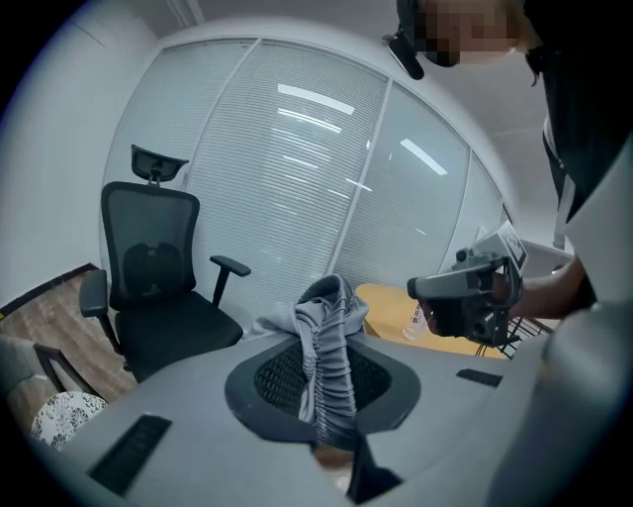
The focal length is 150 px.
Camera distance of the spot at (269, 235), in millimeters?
935 millimeters.

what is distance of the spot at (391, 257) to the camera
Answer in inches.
43.0 inches.

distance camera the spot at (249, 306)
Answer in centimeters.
105.1 centimeters.

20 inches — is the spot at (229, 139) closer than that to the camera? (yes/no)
No.

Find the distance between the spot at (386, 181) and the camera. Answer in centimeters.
92.8 centimeters.

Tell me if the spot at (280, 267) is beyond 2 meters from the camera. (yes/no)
No.

